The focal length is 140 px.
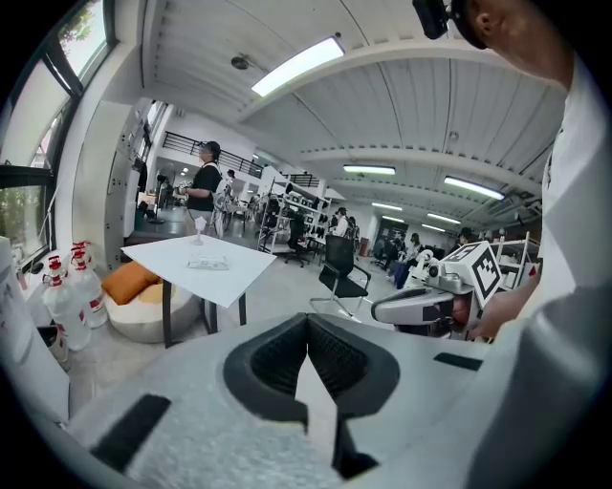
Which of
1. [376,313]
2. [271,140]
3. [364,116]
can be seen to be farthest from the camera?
[271,140]

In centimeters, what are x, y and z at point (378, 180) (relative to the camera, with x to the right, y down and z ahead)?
(228.6, -197.9, 409.9)

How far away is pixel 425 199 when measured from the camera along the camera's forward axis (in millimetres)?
3781

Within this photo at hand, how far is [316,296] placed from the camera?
7.246ft

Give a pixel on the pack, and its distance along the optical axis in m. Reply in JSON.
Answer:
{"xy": [208, 264], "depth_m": 0.603}

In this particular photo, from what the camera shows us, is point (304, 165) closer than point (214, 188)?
No

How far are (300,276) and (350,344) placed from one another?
2853mm

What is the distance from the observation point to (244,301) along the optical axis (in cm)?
102.7

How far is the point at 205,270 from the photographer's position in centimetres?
58.7

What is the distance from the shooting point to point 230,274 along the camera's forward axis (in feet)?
2.090

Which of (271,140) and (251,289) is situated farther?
(271,140)

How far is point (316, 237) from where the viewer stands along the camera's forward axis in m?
4.200

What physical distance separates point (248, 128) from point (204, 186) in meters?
2.114

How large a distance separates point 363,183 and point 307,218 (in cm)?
224.2

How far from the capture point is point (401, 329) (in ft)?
0.512

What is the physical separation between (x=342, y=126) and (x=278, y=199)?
2.118 meters

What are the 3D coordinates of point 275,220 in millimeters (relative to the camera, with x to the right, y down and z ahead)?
(-763, -592, 3611)

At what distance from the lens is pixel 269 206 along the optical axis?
362.9 centimetres
